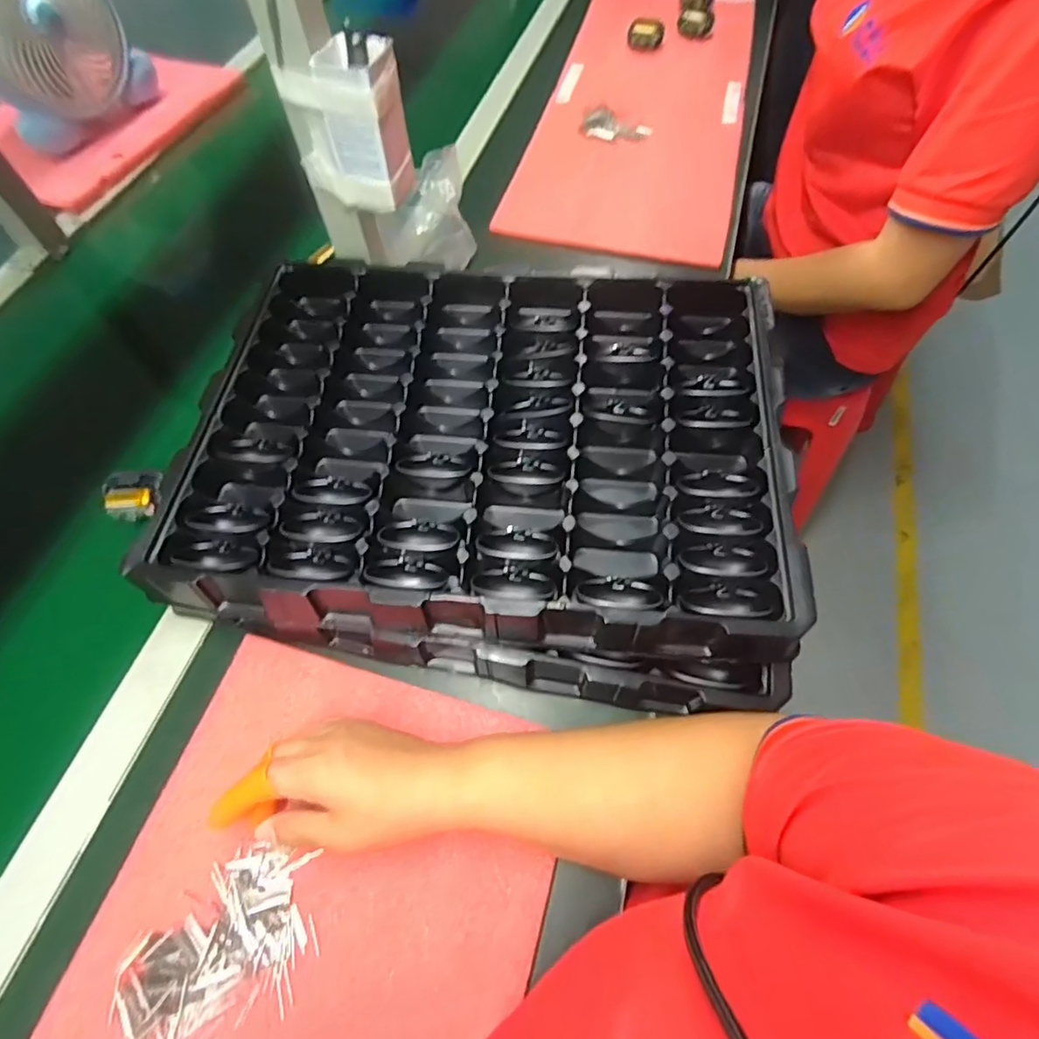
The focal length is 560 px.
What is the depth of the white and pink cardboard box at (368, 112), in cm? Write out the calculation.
Endpoints: (345, 33), (375, 211)
Physical size: about 14.9 cm
Size in the image = sqrt((375 - 345)^2 + (211 - 33)^2) = 181 px
Depth = focal length * physical size / size in the image = 560 * 14.9 / 181 = 46.1 cm
